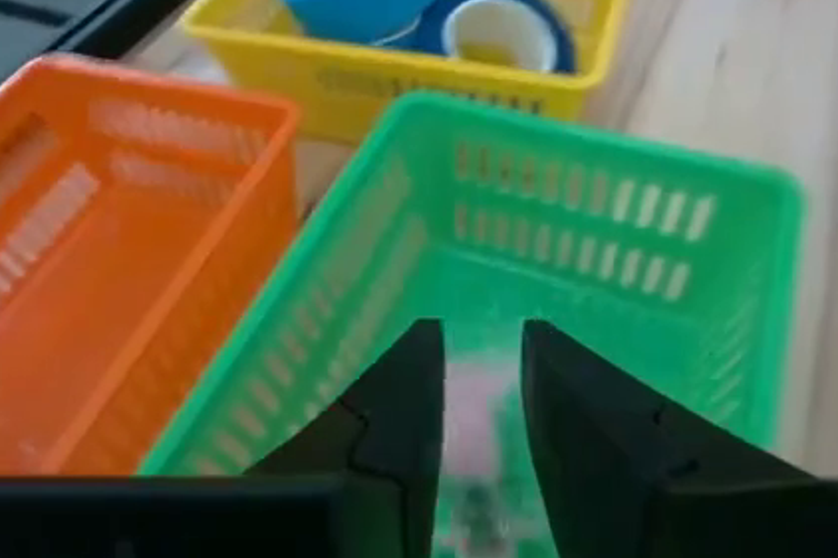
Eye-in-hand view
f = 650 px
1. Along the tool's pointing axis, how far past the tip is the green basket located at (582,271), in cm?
9.5 centimetres.
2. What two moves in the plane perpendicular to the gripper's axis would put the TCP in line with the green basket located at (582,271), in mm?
Right 40 millimetres and down 27 millimetres.
